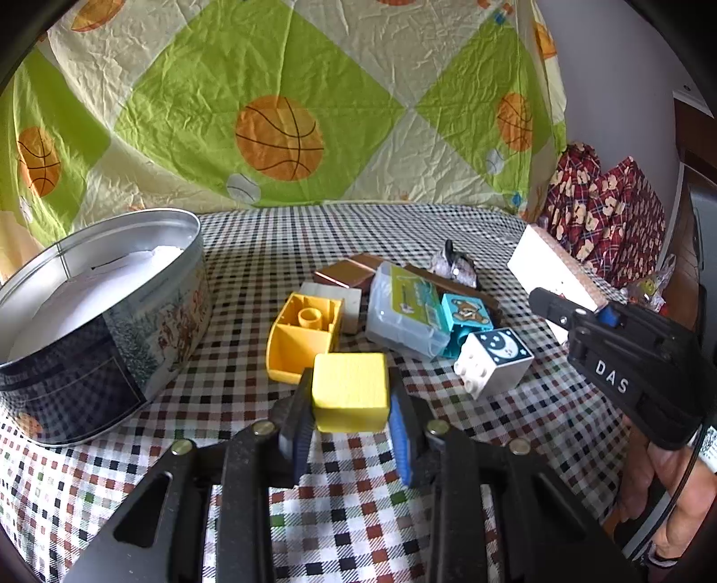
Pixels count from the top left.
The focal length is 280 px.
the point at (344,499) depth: 10 centimetres
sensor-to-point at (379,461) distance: 12 centimetres
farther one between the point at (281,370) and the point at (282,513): the point at (281,370)
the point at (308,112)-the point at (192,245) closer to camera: the point at (192,245)
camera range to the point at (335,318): 15 centimetres
